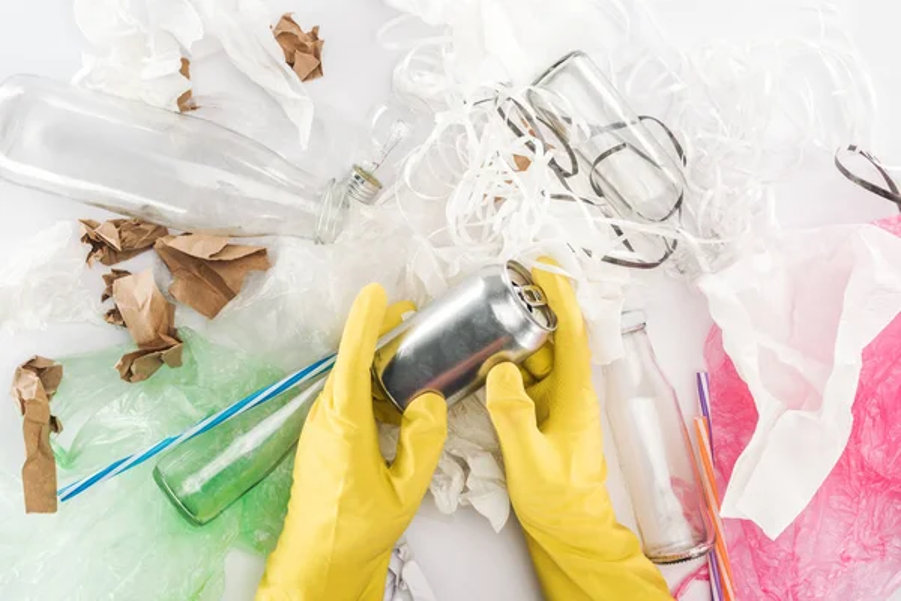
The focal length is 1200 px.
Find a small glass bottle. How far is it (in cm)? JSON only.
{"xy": [656, 453], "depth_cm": 88.0}
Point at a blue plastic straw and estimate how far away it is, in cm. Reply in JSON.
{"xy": [198, 427], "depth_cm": 81.8}
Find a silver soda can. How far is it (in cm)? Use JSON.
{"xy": [464, 337], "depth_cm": 79.9}
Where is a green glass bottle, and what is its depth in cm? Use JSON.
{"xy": [233, 456], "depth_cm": 81.9}
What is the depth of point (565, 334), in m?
0.84
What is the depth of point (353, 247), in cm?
87.9
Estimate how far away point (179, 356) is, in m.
0.85
